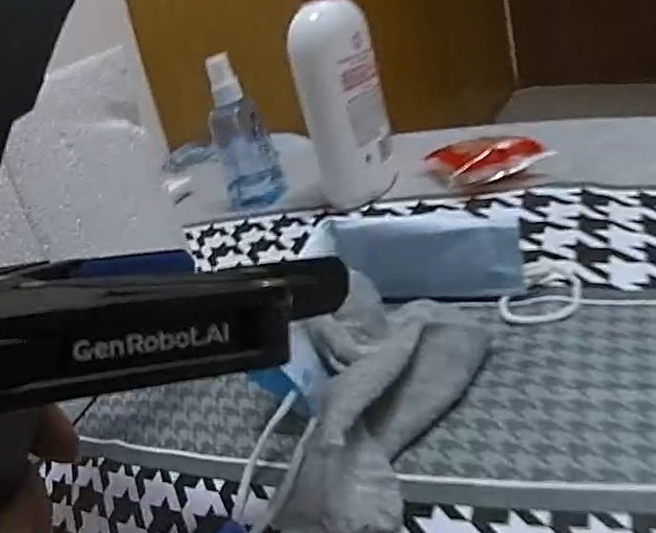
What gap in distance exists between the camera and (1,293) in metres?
0.116

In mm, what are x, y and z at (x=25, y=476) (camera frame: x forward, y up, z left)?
(144, -53, 90)

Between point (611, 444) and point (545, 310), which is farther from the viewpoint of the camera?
point (545, 310)

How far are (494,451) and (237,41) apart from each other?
1.545 metres

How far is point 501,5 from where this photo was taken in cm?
342.7

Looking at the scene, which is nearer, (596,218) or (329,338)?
(329,338)

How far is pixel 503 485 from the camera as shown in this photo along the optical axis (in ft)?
0.563

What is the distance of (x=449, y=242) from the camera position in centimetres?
25.9

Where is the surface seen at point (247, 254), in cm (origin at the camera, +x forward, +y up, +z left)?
(40.2, 0.9, 5.6)

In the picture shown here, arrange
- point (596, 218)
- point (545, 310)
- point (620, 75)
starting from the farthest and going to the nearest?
point (620, 75)
point (596, 218)
point (545, 310)

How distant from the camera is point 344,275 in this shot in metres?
0.198

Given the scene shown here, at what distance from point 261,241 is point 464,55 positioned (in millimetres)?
2531

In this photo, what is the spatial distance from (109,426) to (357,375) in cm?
15.1

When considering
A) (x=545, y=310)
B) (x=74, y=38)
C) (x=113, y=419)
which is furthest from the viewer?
(x=74, y=38)

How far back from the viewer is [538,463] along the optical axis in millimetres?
174

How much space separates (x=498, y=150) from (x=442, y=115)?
207.7cm

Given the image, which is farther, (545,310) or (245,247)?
(245,247)

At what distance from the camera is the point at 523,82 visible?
3.669 metres

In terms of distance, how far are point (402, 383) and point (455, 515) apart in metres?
0.056

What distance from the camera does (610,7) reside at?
10.357 feet

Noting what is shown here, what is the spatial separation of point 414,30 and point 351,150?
6.149 ft

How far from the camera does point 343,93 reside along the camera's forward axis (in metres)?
0.381

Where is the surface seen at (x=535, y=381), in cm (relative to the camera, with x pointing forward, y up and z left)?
(20.9, -4.3, -7.8)
